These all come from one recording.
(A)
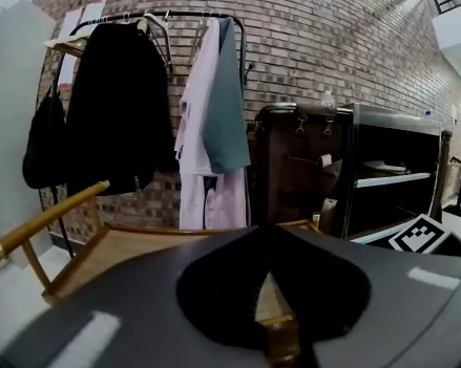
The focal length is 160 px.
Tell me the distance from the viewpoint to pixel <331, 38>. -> 66.1 centimeters
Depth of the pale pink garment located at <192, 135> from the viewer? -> 43.4 centimeters
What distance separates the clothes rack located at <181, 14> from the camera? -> 49.3 centimeters
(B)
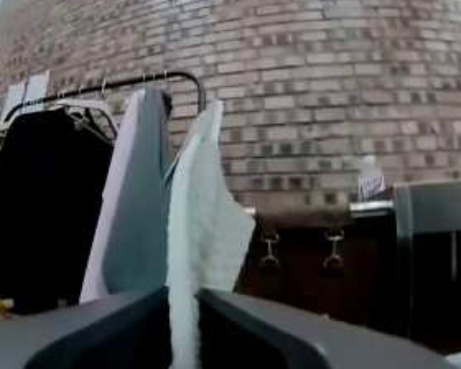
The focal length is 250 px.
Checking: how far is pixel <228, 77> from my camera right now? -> 97.7 centimeters
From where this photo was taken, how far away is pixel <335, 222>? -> 39.6 centimeters
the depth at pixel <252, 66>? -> 96.8 centimeters
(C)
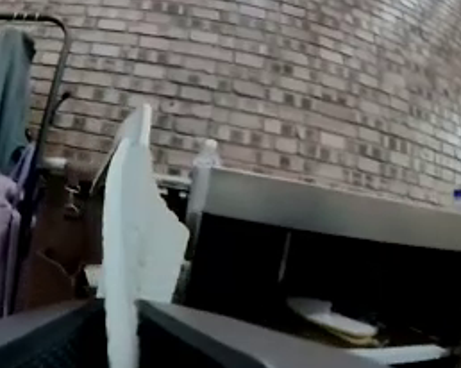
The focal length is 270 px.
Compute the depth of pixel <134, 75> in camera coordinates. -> 88.9 centimeters
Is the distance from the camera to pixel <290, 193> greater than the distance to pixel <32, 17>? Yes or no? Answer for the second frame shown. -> No
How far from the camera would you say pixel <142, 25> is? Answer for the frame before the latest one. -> 111.1 centimeters
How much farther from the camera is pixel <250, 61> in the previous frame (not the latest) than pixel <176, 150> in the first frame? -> 13.5 centimeters
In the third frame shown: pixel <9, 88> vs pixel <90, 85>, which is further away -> Pixel <90, 85>
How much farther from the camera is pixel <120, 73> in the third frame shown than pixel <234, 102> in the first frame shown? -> 46.0 centimeters
